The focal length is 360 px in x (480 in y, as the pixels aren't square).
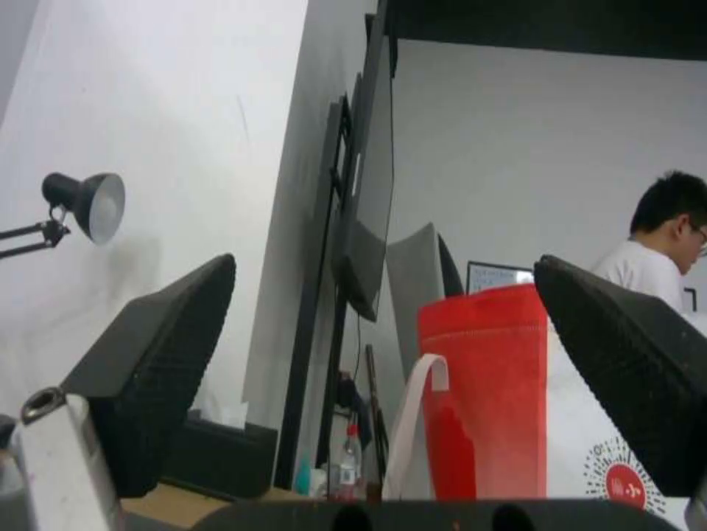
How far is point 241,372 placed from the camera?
2.814 feet

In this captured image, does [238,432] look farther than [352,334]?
No

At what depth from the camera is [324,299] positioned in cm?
133.5

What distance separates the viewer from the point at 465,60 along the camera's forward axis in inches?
132.70

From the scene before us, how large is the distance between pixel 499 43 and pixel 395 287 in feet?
7.931

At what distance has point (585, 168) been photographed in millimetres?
2981

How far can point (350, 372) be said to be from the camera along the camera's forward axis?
2845mm

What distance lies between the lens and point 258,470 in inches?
28.02

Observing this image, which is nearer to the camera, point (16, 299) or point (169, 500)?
point (169, 500)

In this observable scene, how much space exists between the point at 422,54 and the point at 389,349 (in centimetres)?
214.8

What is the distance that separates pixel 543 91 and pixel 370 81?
9.657 ft

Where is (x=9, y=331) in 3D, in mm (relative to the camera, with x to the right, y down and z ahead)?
(-943, 135, 966)

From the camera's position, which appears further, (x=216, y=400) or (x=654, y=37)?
(x=654, y=37)

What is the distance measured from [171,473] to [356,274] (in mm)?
515

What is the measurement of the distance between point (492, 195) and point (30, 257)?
294.0 centimetres

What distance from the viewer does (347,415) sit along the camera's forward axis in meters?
1.869

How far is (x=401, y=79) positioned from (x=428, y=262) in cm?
214.8

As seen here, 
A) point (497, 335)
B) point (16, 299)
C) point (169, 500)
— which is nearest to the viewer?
point (497, 335)

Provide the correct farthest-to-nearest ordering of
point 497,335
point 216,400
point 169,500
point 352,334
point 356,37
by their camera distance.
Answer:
1. point 352,334
2. point 356,37
3. point 216,400
4. point 169,500
5. point 497,335

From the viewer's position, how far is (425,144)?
127.12 inches

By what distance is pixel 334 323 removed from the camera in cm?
153.1

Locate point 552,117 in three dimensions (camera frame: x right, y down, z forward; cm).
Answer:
(173.7, -97.5, 312.4)

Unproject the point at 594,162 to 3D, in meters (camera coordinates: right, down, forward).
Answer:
(2.012, -0.648, 2.980)
